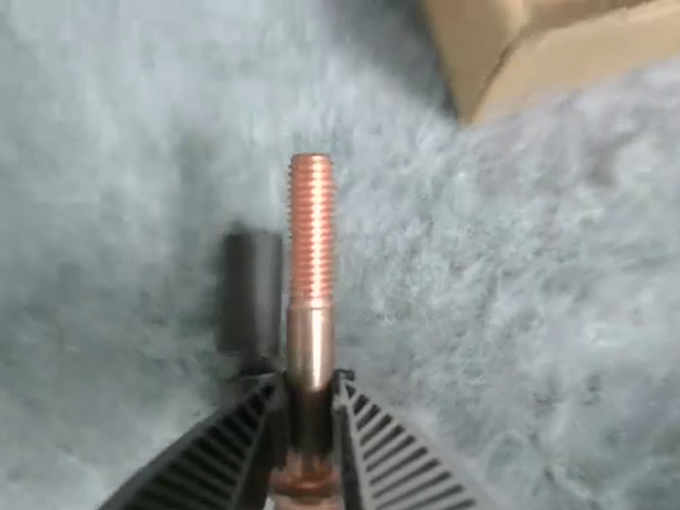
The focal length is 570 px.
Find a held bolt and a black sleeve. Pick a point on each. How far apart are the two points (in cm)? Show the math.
Held bolt: at (311, 242), depth ≈ 12.4 cm
Black sleeve: at (251, 292), depth ≈ 16.1 cm
Offset in the image plane ≈ 2.0 cm
Depth offset = 16.1 - 12.4 = 3.7 cm
Total distance = √(offset in the image plane² + depth offset²) = √(2.0² + 3.7²) = 4.2 cm
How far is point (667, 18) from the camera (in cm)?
12.4
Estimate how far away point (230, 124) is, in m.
0.175
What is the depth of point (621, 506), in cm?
16.1
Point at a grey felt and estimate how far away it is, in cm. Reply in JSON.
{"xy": [70, 154], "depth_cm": 17.9}
